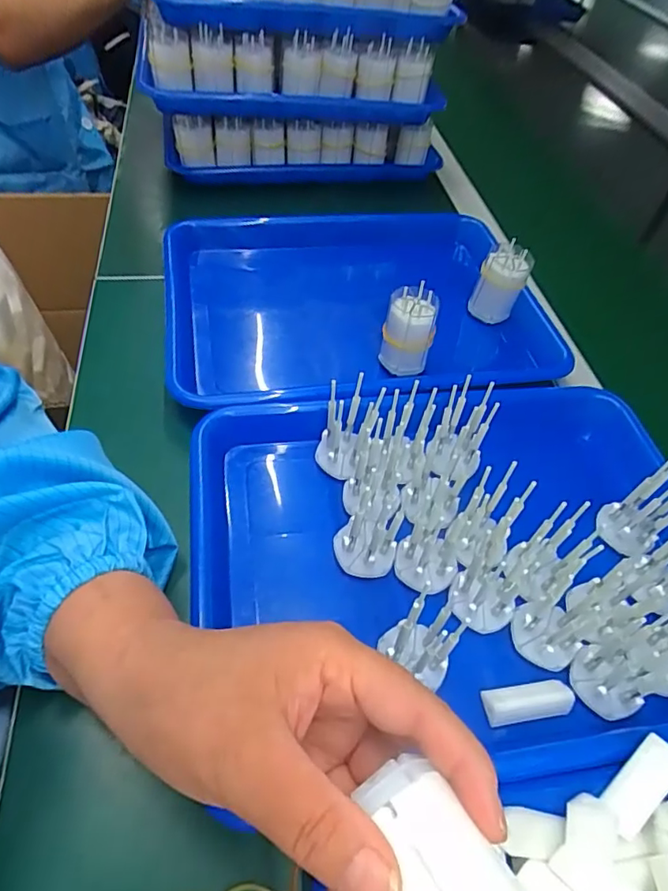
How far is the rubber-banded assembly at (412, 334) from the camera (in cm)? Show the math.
Edge pixels: (421, 280), (397, 377)
Real span ≈ 7.9 cm
Span in the image = √((421 - 397)² + (377 - 280)²) = 100 px
Focal length ≈ 540 px
Depth = focal length · real span / span in the image = 540 · 7.9 / 100 = 42.7 cm
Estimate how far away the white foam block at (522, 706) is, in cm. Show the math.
Edge pixels: (484, 711), (574, 695)
Real span ≈ 4.9 cm
Span in the image = √((574 - 484)² + (711 - 695)²) = 91 px
Depth = focal length · real span / span in the image = 540 · 4.9 / 91 = 29.1 cm
